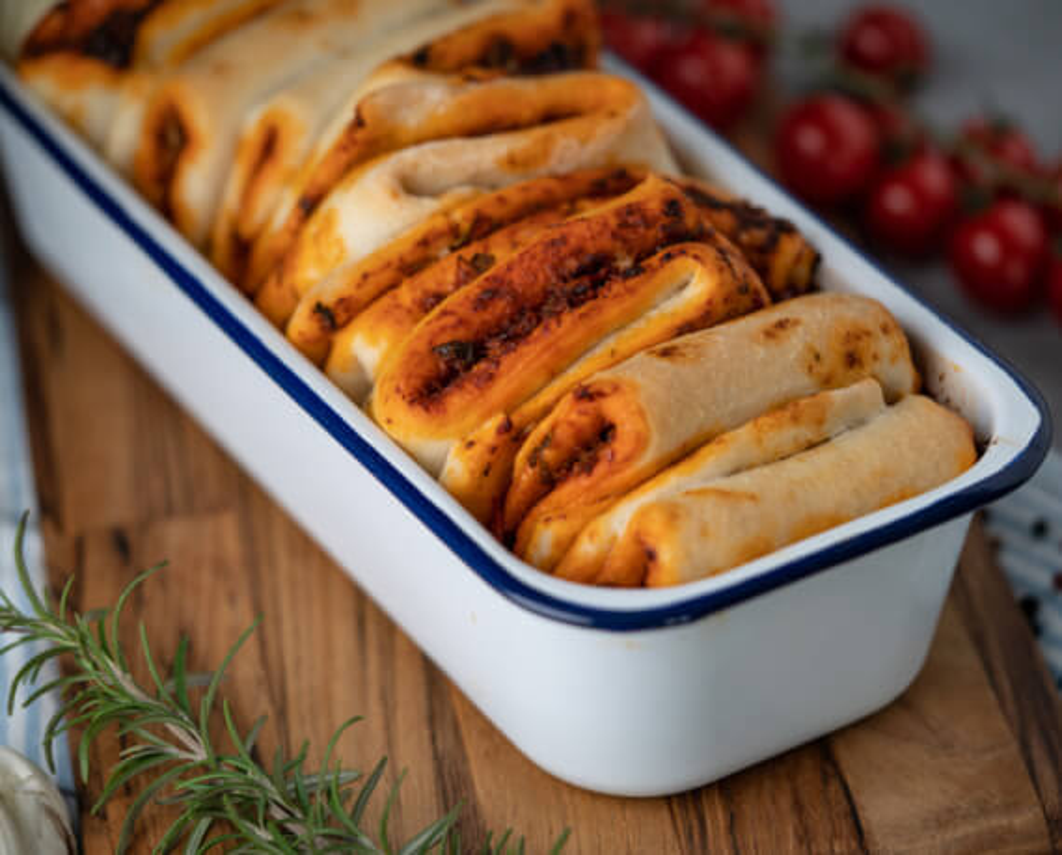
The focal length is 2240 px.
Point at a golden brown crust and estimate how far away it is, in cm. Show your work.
Pixel: (694, 399)
Edge pixels: (507, 496), (887, 313)
Span in pixels = √((887 − 507)² + (496 − 313)²) = 422 px
Real span ≈ 8.3 cm
Depth = focal length × real span ÷ span in pixels = 2240 × 8.3 ÷ 422 = 44.1 cm
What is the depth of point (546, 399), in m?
0.45
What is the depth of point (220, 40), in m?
0.55
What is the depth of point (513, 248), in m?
0.47
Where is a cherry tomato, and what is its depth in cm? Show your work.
Pixel: (1001, 256)
Edge pixels: (997, 310), (1005, 200)
Span in pixels = √((1005 − 997)² + (310 − 200)²) = 110 px
Real span ≈ 3.2 cm
Depth = focal length × real span ÷ span in pixels = 2240 × 3.2 ÷ 110 = 65.2 cm
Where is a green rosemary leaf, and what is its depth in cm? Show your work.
Pixel: (218, 680)
Edge pixels: (207, 749), (258, 617)
Span in pixels = √((258 − 207)² + (749 − 617)²) = 142 px
Real span ≈ 2.7 cm
Depth = focal length × real span ÷ span in pixels = 2240 × 2.7 ÷ 142 = 42.6 cm
